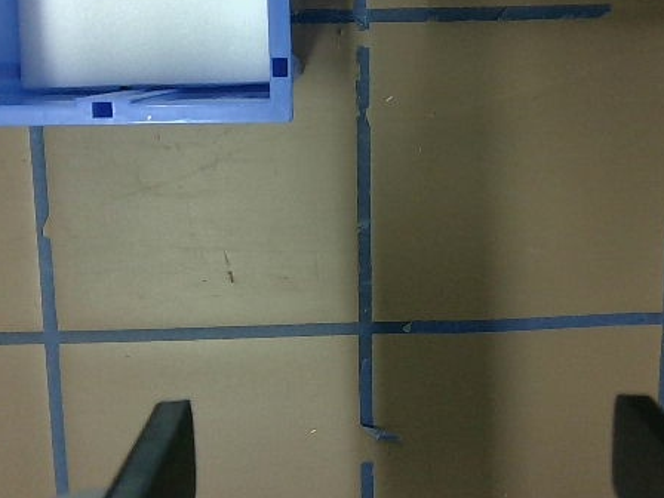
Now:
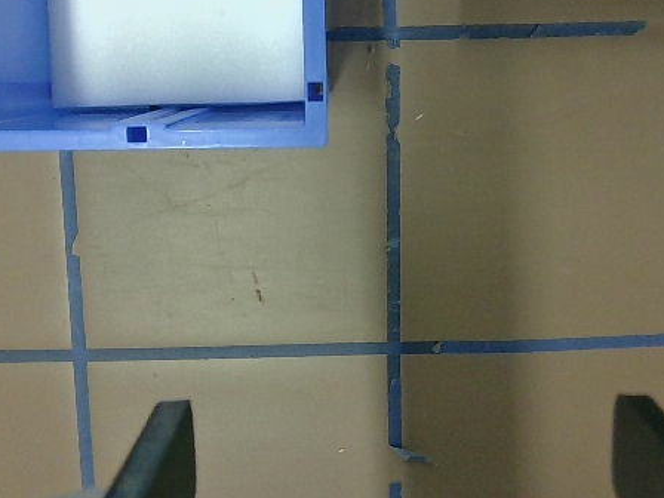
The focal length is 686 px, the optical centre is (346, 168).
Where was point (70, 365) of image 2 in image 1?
[42, 347]
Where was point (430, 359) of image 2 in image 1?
[401, 339]
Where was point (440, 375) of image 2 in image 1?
[411, 355]
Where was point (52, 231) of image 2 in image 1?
[23, 213]
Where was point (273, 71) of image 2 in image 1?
[242, 51]
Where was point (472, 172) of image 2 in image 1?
[441, 154]
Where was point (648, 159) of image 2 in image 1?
[613, 140]
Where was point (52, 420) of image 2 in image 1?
[24, 402]
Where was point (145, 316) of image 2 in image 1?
[117, 298]
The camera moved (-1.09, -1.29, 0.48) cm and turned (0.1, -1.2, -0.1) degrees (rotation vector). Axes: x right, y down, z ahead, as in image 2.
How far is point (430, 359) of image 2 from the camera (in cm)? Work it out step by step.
Same point in image 1: (401, 339)
Lens distortion: small
With the camera's turn undone = (401, 339) rotated by (-0.1, 1.2, 0.1) degrees = (415, 341)
Shift in y = 341 - 359 = -18 px
Pixels from centre = 341 - 168 = 173 px
Depth = (focal length * move down - pixels from centre * move ahead) / shift = (686 * (-1.29) - 173 * 0.48) / (-18) = (-884.94 - 83.04) / (-18) = -967.98 / (-18) = 53.8 cm
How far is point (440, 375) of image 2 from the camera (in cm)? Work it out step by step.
Same point in image 1: (411, 355)
Lens distortion: small
With the camera's turn undone = (411, 355) rotated by (-0.1, 1.2, 0.1) degrees = (425, 357)
Shift in y = 357 - 375 = -18 px
Pixels from centre = 357 - 168 = 189 px
Depth = (focal length * move down - pixels from centre * move ahead) / shift = (686 * (-1.29) - 189 * 0.48) / (-18) = (-884.94 - 90.72) / (-18) = -975.66 / (-18) = 54.2 cm
